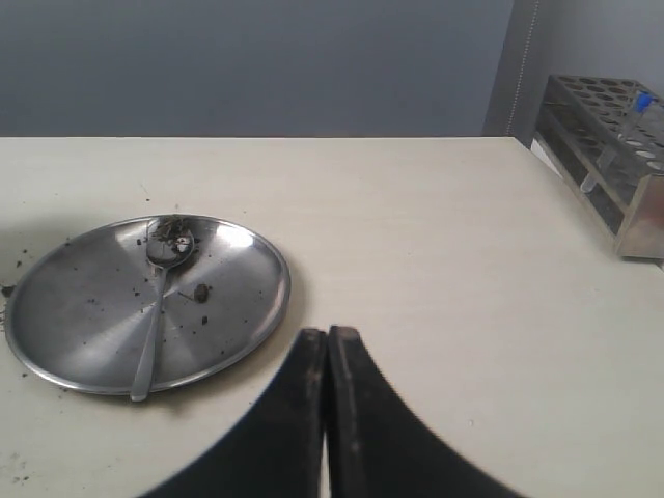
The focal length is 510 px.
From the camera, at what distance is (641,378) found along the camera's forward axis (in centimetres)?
36.1

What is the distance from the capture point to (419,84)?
0.894 meters

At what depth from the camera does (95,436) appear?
0.306 metres

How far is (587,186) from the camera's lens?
544 millimetres

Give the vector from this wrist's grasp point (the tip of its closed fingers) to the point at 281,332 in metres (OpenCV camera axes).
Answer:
(-0.036, 0.046, 0.261)

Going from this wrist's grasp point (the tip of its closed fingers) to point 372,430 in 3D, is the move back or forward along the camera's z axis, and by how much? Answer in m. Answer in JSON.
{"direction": "back", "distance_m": 0.045}

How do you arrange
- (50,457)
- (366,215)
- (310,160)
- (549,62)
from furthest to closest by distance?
(549,62)
(310,160)
(366,215)
(50,457)

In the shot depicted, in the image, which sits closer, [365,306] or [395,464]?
[395,464]

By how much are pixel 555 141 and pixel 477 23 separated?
1.089ft

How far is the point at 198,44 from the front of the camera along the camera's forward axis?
80.5 cm

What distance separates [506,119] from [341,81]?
32.4 cm

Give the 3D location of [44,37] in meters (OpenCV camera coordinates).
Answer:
(-0.427, -0.284, 0.770)

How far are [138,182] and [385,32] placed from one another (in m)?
0.490

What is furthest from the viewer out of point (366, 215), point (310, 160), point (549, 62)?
point (549, 62)

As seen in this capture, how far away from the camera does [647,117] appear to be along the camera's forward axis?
543mm

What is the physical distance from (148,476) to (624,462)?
276mm

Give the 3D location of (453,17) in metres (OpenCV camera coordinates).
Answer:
(0.202, -0.346, 0.845)

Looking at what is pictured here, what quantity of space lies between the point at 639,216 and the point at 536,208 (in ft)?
0.362

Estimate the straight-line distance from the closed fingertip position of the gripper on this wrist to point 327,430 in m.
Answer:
0.026

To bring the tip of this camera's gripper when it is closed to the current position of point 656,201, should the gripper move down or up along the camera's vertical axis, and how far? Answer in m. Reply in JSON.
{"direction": "up", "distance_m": 0.054}

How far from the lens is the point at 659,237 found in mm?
462

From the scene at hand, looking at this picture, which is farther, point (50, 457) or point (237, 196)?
point (237, 196)

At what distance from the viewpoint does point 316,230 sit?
497mm

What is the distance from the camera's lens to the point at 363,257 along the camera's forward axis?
46.4cm

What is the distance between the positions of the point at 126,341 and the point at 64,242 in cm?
11.7

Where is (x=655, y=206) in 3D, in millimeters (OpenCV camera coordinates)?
(282, -18, 448)
